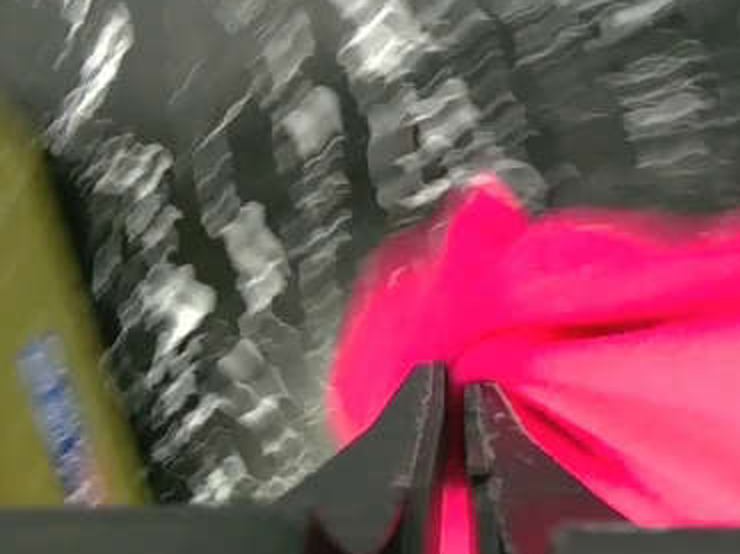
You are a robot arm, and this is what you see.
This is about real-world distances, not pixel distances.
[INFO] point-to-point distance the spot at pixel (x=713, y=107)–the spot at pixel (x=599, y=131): 6.1 cm.
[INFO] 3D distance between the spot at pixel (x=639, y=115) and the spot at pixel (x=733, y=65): 5.5 cm.
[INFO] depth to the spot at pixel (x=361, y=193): 43.2 cm.
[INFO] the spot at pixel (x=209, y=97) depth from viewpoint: 44.6 cm.
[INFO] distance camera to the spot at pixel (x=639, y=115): 40.1 cm.
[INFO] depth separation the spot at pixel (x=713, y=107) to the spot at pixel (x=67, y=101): 7.0 cm.
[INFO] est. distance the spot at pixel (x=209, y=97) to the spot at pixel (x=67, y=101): 8.3 cm.
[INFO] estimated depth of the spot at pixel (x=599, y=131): 40.5 cm.
